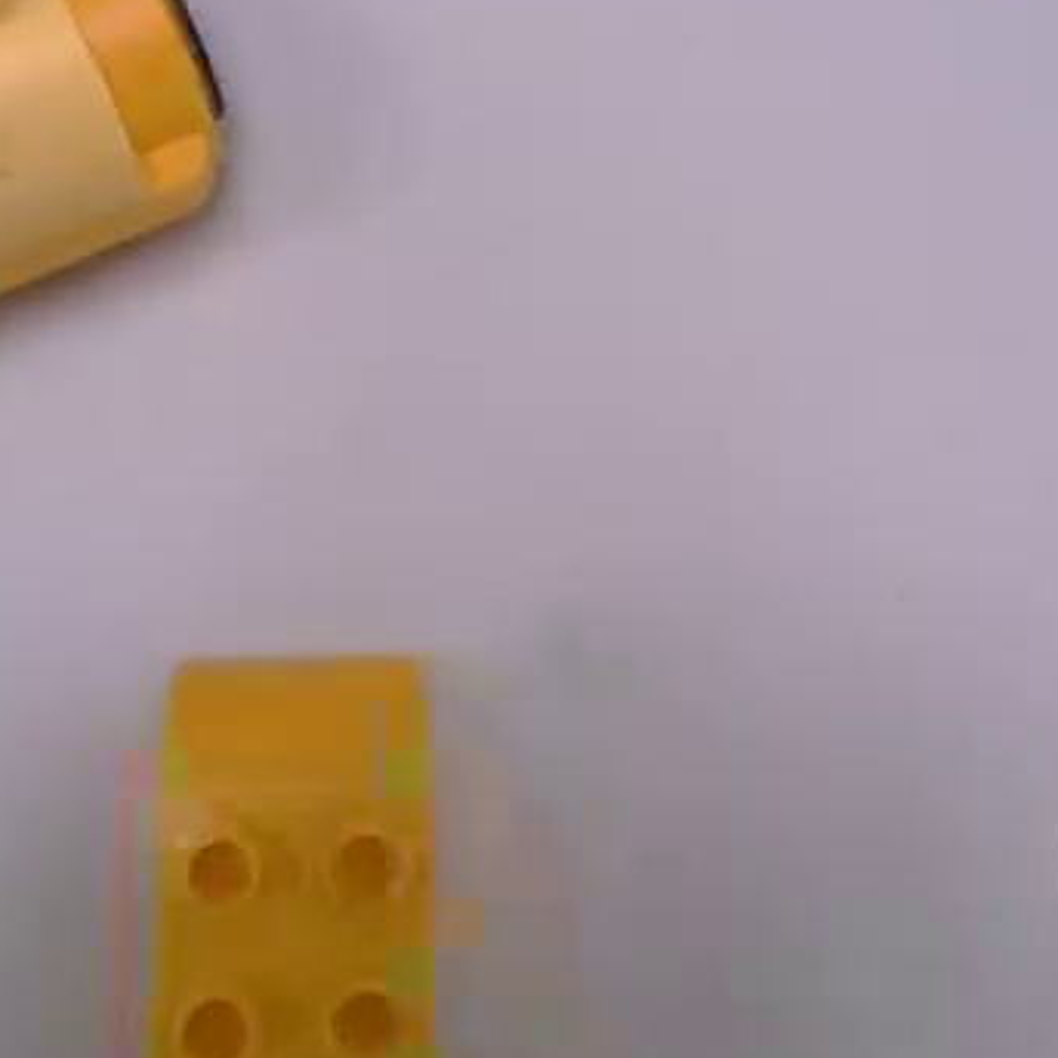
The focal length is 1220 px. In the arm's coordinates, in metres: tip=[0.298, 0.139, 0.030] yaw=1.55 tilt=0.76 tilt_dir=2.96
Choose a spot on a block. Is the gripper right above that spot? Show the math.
Block: at (291, 868)
Where the gripper would land: (440, 788)
Offset right in the picture ≈ -0.017 m
Offset up in the picture ≈ -0.007 m
Picture right, in the arm's axes = (cos(yaw), sin(yaw)) = (cos(1.55), sin(1.55)) = (0.021, 1.000)
Picture up, in the arm's axes = (-sin(yaw), cos(yaw)) = (-1.000, 0.021)
Move = offset right × picture right + offset up × picture up = -0.017 × (0.021, 1.000) + (-0.007) × (-1.000, 0.021) = (0.007, -0.017) m
New position = tip + move = (0.298, 0.139) + (0.007, -0.017) = (0.305, 0.122) m
Length of the move = √(0.007² + (-0.017)²) = 0.018 m
Lined up (within 0.02 m)? 0.018 < 0.02, so yes
